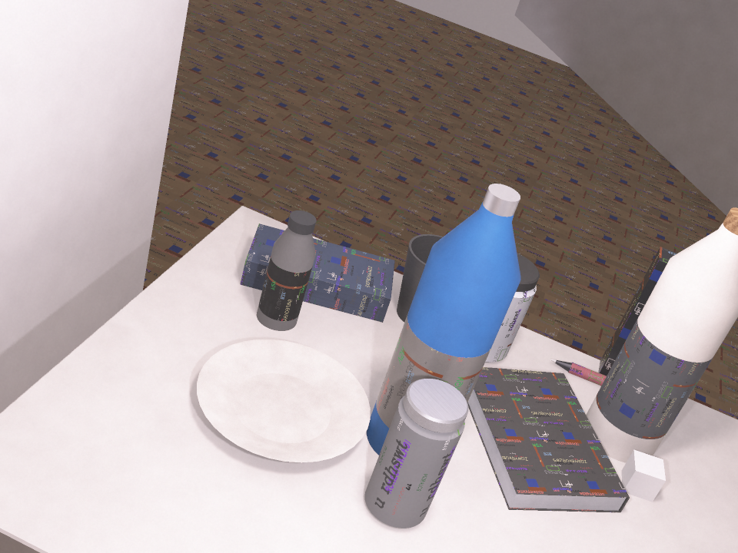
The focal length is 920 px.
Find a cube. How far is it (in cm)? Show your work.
Pixel: (643, 475)
Opposite edges: (623, 468), (663, 483)
Span in pixels = √((663 - 623)² + (483 - 468)²) = 43 px
Physical span ≈ 4.6 cm
Depth = focal length · physical span / span in pixels = 920 · 4.6 / 43 = 98.4 cm
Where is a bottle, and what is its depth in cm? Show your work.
Pixel: (455, 308)
Opposite edges: (410, 308), (494, 339)
Span in pixels = √((494 - 410)² + (339 - 308)²) = 90 px
Physical span ≈ 8.5 cm
Depth = focal length · physical span / span in pixels = 920 · 8.5 / 90 = 86.9 cm
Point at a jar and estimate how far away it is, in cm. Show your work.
Pixel: (416, 452)
Opposite edges: (384, 522), (446, 382)
Span in pixels = √((446 - 384)² + (522 - 382)²) = 153 px
Physical span ≈ 14.9 cm
Depth = focal length · physical span / span in pixels = 920 · 14.9 / 153 = 89.6 cm
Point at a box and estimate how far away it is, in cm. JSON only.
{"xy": [330, 276], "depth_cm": 112.8}
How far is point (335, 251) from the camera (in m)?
1.177
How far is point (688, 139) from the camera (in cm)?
442.0
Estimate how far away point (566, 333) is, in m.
3.009
